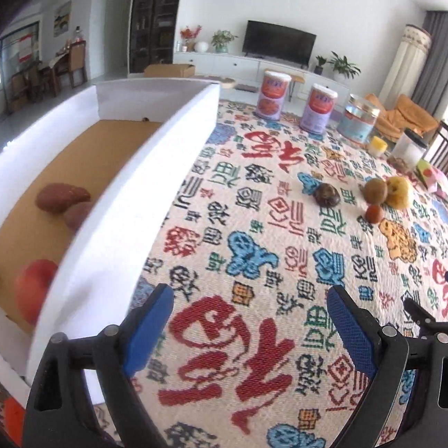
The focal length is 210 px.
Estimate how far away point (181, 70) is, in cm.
194.9
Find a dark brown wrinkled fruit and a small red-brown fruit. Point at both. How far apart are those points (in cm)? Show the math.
Dark brown wrinkled fruit: at (326, 195), depth ≈ 29.6 cm
Small red-brown fruit: at (375, 214), depth ≈ 29.1 cm
Offset across the image ≈ 8.7 cm
Depth offset = 29.6 - 29.1 = 0.5 cm
Distance = √(offset across the image² + depth offset²) = √(8.7² + 0.5²) = 8.7 cm
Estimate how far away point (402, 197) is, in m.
0.309
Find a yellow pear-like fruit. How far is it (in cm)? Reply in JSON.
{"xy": [399, 192], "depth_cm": 31.1}
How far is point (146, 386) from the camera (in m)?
0.132
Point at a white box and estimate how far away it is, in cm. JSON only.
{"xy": [120, 214], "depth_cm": 13.9}
